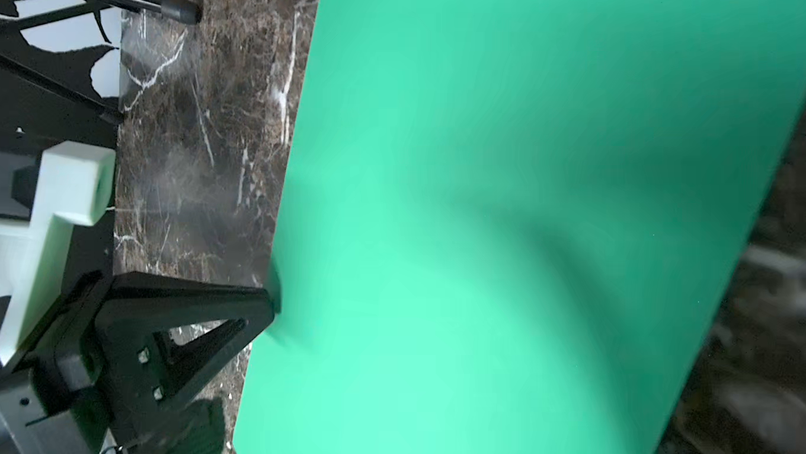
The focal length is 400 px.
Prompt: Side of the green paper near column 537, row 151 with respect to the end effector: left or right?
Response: Right

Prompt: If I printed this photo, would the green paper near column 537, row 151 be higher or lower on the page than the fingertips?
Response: Higher

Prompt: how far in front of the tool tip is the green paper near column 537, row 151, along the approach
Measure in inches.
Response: About 2.1 inches

